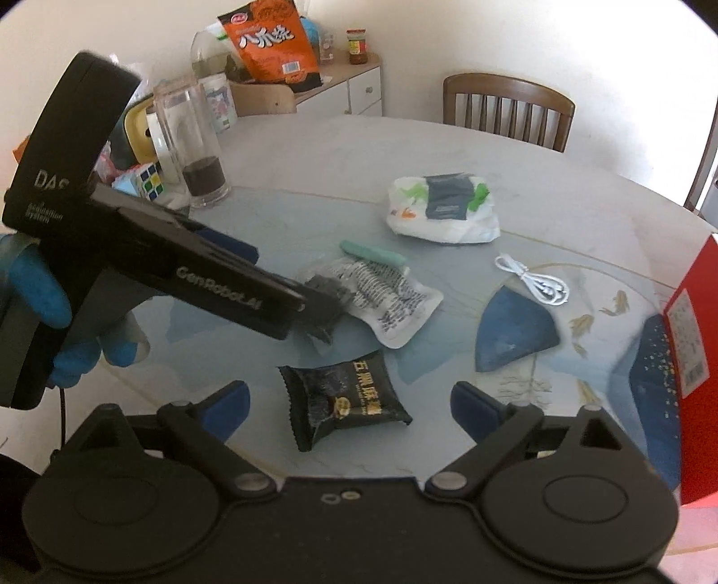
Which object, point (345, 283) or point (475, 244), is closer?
point (345, 283)

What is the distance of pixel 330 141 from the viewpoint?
496 mm

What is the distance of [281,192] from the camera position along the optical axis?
0.399 m

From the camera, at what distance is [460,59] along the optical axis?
33.41 inches

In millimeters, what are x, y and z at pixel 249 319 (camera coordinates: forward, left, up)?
(133, 42, -5)

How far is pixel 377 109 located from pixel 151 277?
3.866ft

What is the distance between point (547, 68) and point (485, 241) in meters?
0.973

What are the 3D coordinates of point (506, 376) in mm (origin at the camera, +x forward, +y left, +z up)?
(217, -110, -48)

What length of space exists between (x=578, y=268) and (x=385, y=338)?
0.218 m

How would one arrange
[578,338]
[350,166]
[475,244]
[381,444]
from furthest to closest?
[350,166] → [475,244] → [578,338] → [381,444]

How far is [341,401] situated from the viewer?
184mm

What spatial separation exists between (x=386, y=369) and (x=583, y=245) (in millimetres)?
275

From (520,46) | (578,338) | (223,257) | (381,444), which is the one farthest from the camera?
(520,46)

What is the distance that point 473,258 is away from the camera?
29.6 centimetres

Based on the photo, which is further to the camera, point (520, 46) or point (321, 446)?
point (520, 46)

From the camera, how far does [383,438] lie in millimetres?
197

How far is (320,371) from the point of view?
19.6cm

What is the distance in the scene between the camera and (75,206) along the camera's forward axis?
8.4cm

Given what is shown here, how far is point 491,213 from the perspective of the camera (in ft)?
0.960

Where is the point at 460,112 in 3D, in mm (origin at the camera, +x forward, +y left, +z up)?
(919, -355, 636)

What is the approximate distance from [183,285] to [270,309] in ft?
0.122

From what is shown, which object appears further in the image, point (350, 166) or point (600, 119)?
point (600, 119)

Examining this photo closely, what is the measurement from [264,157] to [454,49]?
2.822ft
